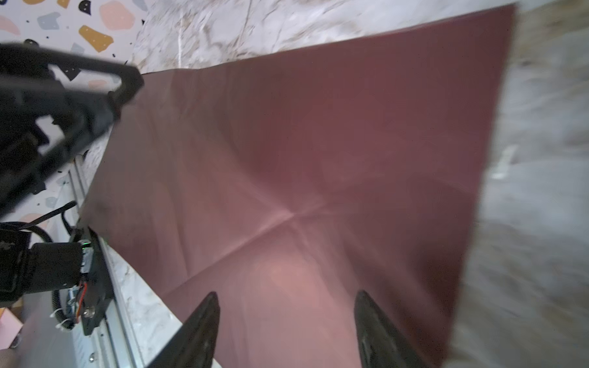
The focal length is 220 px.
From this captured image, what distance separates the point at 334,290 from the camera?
0.476 ft

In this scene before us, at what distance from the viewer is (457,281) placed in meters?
0.12

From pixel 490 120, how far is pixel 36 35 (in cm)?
69.6

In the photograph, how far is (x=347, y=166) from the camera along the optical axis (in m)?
0.16

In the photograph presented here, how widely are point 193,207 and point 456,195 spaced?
23.1 cm

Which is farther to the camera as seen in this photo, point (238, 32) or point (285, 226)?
point (238, 32)

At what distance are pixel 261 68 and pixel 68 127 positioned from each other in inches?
6.51

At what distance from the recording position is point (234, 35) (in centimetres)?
25.8

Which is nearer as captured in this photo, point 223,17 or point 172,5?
point 223,17

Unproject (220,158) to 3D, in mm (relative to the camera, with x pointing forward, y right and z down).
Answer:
(229, -78, -25)

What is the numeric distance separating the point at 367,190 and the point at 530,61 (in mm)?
102

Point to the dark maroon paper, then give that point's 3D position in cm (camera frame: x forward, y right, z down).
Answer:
(317, 154), at (17.0, 1.7, -2.2)

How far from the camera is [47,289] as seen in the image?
297 mm

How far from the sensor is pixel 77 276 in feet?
1.03

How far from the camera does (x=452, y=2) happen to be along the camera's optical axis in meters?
0.14

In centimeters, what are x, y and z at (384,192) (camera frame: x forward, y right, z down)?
(14.0, 5.7, 0.5)

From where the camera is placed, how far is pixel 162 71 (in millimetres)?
347

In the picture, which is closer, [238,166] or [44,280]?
[238,166]
